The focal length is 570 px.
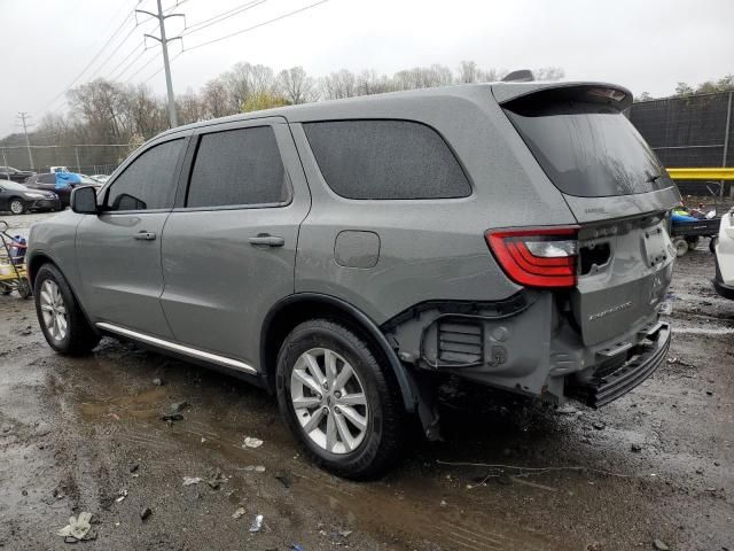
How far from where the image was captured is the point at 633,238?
2.71 metres

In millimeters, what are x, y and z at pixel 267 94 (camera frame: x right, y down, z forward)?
(-10918, -19879, 62469)

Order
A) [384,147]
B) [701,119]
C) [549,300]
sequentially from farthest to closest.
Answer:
[701,119]
[384,147]
[549,300]

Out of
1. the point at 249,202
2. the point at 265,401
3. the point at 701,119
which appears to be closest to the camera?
the point at 249,202

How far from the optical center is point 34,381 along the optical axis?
15.3ft

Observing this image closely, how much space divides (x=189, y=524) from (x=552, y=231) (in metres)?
2.13

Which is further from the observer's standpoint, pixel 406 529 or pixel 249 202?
pixel 249 202

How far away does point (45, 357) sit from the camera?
525 cm

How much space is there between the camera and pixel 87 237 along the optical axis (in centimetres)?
448

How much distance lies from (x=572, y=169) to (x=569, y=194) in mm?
181

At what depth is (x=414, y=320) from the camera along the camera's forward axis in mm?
2557

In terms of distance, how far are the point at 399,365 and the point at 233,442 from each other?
144 cm

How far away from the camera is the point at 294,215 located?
3033 mm

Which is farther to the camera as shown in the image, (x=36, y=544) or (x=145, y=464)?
(x=145, y=464)

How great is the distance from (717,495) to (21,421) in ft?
14.0

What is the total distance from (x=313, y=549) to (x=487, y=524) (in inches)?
31.9

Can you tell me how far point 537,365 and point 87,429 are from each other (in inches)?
116

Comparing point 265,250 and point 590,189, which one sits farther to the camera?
point 265,250

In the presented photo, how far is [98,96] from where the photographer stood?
71.1 m

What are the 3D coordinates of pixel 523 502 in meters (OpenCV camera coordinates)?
(0.77, 1.12, 2.80)

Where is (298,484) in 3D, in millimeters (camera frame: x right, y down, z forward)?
(-360, 1105, 2996)

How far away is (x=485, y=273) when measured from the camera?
2.33 metres

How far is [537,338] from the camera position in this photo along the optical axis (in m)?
2.29
